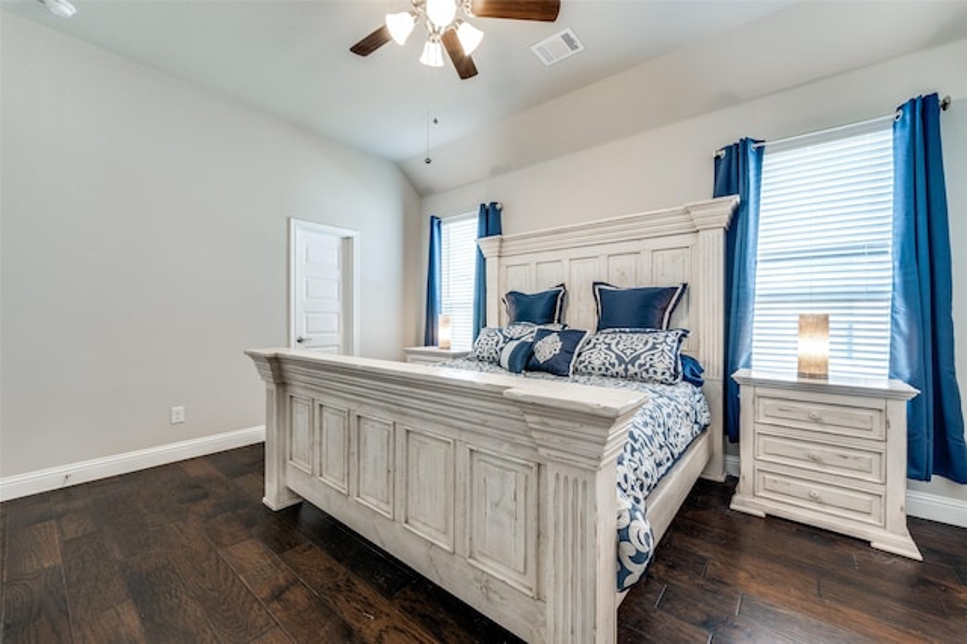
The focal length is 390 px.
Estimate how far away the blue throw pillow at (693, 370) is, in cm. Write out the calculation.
Edge pixels: (691, 356), (694, 386)
Real span ≈ 20.8 cm
Span in the image = √((694 - 691)² + (386 - 356)²) = 30 px
Depth = focal length × real span / span in the image = 390 × 20.8 / 30 = 270.4 cm
